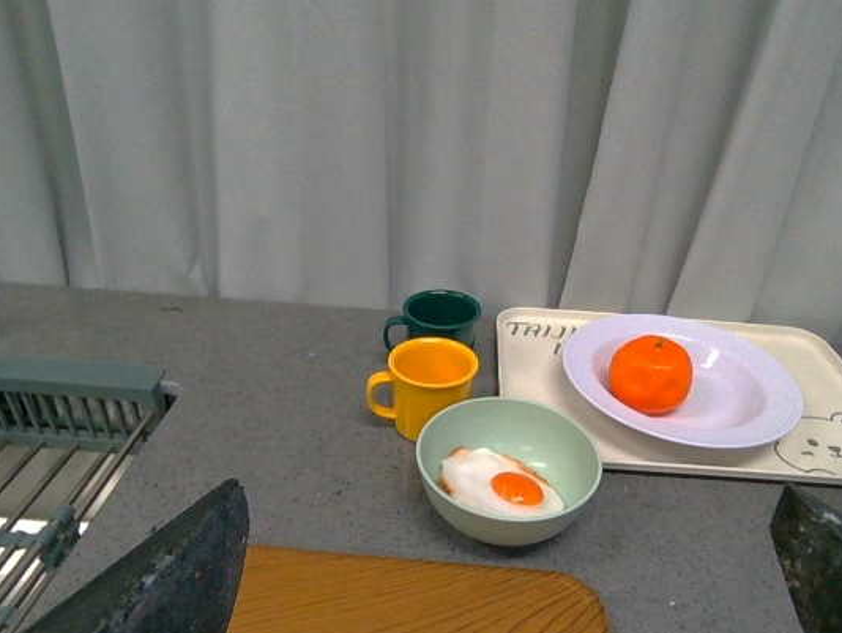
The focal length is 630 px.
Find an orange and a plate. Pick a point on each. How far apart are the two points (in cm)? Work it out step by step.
Orange: at (653, 367), depth ≈ 56.3 cm
Plate: at (743, 403), depth ≈ 61.8 cm
Offset in the image plane ≈ 11.3 cm
Depth offset = 61.8 − 56.3 = 5.5 cm
Distance = √(offset in the image plane² + depth offset²) = √(11.3² + 5.5²) = 12.6 cm
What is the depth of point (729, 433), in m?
0.56
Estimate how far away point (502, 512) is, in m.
0.45
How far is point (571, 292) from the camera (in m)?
0.72
